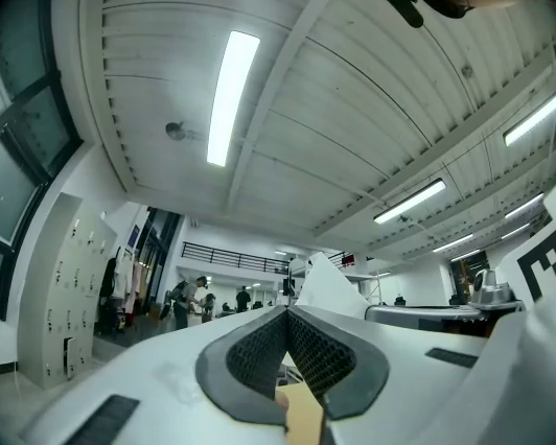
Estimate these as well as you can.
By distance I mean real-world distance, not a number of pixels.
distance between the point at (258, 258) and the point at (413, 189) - 5.10 m
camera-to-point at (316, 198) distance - 2.43 m
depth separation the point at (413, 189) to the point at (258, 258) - 3.83 m
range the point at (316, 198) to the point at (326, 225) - 0.79 m
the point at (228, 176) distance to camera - 2.11 m
